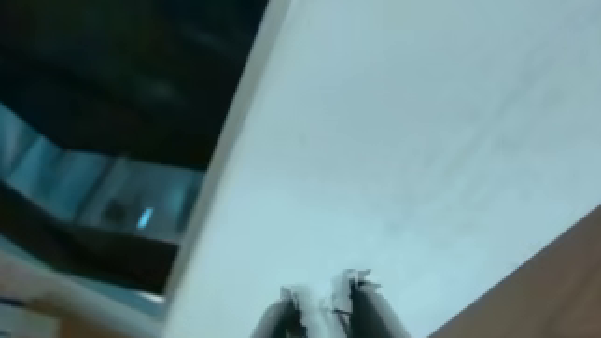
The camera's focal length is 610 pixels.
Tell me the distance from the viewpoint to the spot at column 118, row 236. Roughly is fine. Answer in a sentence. It's about 1044mm away.
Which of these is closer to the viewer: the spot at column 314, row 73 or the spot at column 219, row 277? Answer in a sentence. Pretty sure it's the spot at column 314, row 73.
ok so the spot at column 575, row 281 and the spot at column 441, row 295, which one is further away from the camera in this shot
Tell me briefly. The spot at column 441, row 295, by depth.
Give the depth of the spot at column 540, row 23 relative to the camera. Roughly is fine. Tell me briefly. Estimated at 475mm.
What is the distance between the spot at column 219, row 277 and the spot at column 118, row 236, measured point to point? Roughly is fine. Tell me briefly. Around 224mm, point to point.
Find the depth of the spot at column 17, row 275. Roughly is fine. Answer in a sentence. It's roughly 1178mm from the lens.
